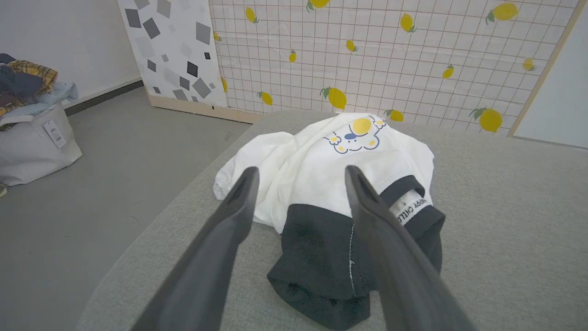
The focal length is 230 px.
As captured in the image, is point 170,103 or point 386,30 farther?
point 170,103

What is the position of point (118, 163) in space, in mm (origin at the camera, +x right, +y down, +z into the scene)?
(-780, 30, 1001)

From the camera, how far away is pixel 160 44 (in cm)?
113.5

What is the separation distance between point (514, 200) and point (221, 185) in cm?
37.0

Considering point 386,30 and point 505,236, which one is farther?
point 386,30

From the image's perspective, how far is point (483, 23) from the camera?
0.699 meters

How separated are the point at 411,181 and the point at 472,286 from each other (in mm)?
107

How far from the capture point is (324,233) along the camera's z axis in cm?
18.8

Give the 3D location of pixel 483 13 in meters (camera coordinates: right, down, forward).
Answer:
(0.609, -0.460, 0.686)

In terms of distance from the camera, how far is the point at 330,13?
0.830 m

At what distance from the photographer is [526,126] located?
3.153 ft

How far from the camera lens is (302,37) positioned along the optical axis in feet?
2.992

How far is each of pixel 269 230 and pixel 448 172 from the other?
0.265 meters

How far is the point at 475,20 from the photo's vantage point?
2.306 ft

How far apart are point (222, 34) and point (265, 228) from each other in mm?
1030

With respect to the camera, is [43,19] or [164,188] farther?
[43,19]

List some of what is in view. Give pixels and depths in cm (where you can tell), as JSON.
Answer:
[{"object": "floor", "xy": [114, 184], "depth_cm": 89.3}, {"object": "clothes bag", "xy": [34, 146]}]

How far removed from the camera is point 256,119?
1.199 m
